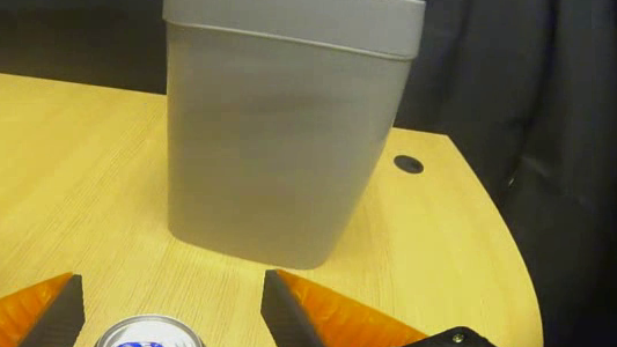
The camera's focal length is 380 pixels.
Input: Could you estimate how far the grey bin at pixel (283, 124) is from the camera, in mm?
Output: 270 mm
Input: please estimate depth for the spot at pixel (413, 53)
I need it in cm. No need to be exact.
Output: 24 cm
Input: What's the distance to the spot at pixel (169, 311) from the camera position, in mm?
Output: 282 mm
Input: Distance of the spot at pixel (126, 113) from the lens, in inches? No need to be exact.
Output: 21 in
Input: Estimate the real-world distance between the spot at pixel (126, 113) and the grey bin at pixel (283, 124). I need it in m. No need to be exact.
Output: 0.40 m
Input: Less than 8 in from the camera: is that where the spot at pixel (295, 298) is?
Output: Yes
